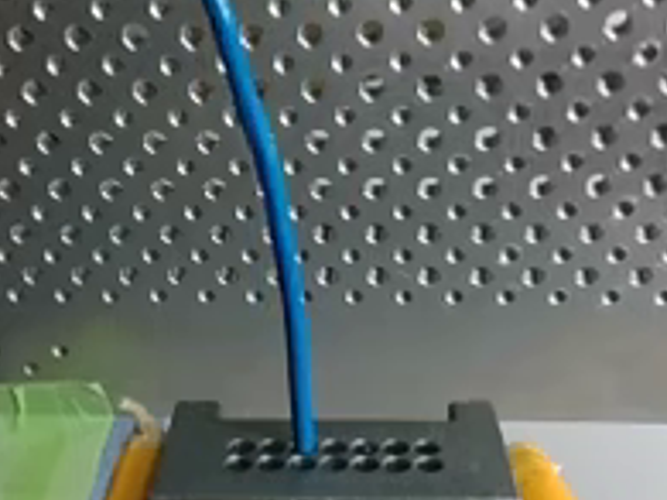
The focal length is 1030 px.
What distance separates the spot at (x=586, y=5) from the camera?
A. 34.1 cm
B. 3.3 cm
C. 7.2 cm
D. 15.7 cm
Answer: A
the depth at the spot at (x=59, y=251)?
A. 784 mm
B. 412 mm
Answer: B
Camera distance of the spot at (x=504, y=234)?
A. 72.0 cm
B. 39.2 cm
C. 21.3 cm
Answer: B
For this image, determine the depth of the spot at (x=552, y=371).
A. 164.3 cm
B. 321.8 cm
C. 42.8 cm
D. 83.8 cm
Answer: C
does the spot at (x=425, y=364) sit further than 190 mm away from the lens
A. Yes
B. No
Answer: A
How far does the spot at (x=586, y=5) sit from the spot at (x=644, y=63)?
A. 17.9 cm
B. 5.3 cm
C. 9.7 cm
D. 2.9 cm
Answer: D
